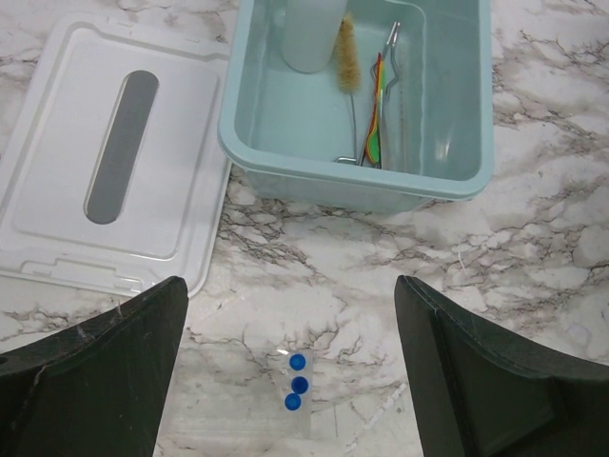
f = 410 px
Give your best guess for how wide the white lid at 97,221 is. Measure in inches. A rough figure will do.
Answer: roughly 8 inches
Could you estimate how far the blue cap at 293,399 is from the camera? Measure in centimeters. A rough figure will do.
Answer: That's 32 centimeters.
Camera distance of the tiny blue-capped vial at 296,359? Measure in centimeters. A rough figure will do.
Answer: Depth: 33 centimeters.
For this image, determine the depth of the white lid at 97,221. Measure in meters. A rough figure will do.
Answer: About 0.39 meters.
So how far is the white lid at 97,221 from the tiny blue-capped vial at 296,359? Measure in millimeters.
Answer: It's about 231 millimeters.
